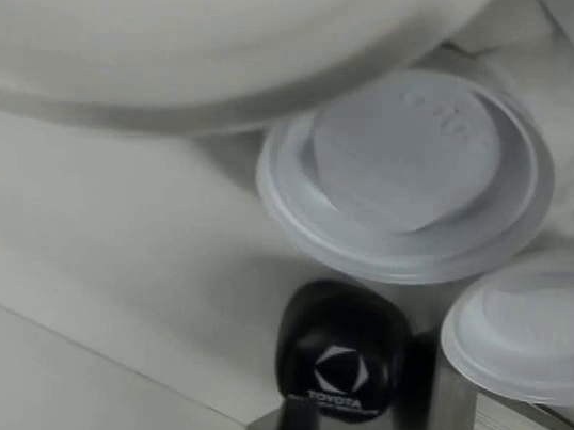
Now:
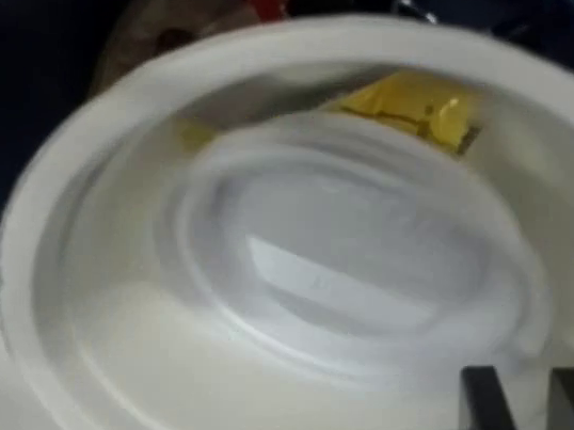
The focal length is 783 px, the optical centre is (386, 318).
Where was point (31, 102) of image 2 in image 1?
out of view
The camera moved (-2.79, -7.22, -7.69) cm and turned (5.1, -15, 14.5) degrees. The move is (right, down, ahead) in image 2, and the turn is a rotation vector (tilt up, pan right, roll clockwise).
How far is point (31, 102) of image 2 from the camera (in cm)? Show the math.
Match in image 1: out of view, so can't triangulate
Depth by eye ≈ 19.7 cm
